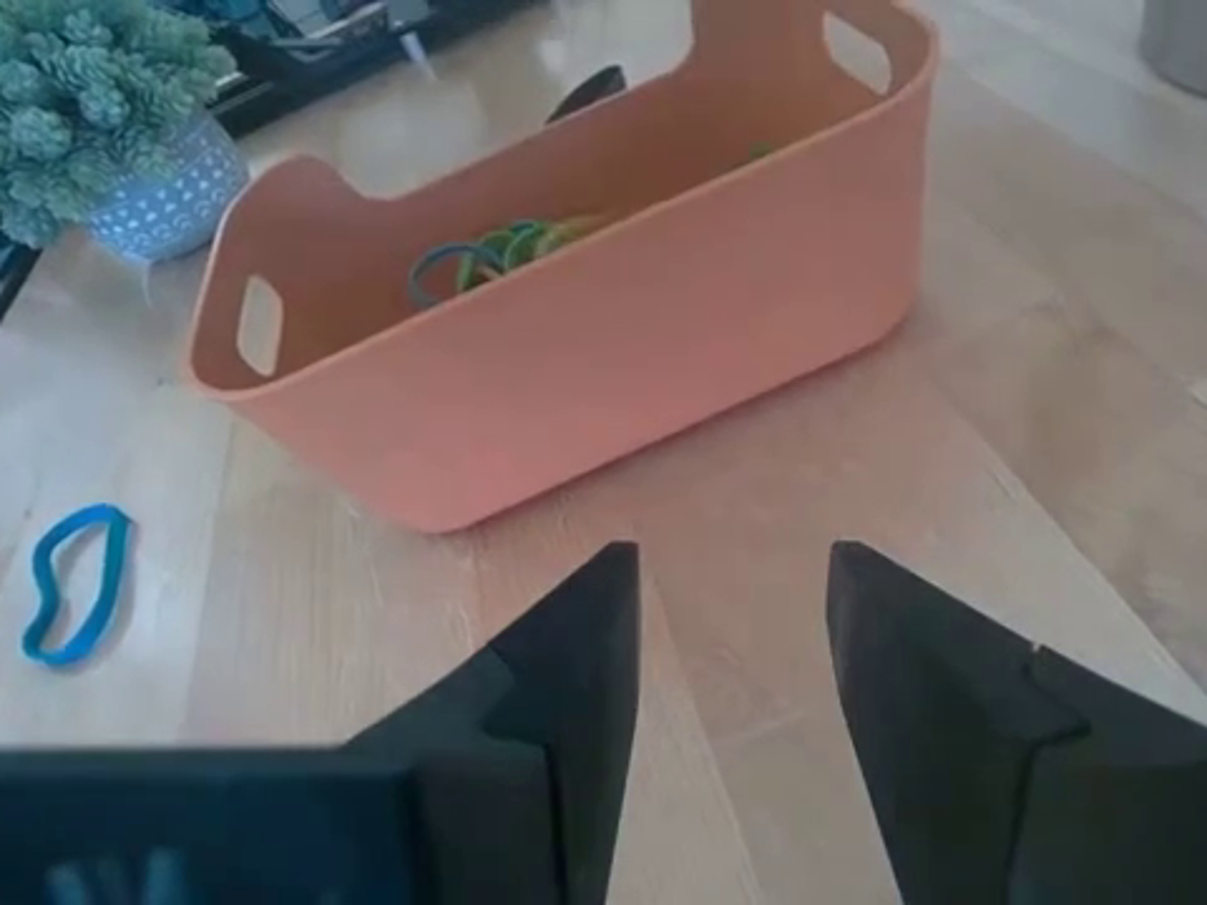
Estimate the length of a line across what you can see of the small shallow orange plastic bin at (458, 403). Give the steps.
Physical span ≈ 17.6 cm
Edges: (227, 403), (926, 126)
Span in pixels = √((926 - 227)² + (403 - 126)²) = 752 px
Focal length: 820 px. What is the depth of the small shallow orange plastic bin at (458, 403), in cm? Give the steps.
Distance from the camera = focal length · physical span / span in pixels = 820 · 17.6 / 752 = 19.2 cm
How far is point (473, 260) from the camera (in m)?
0.29
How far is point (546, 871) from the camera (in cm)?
5.7
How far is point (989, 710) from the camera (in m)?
0.07
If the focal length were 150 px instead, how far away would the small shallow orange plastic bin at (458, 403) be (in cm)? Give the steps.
Distance from the camera = focal length · physical span / span in pixels = 150 · 17.6 / 752 = 3.5 cm
